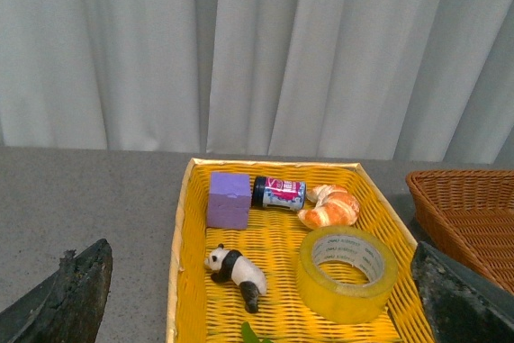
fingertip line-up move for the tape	Right 12 centimeters / down 23 centimeters
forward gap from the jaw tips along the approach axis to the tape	19 centimeters
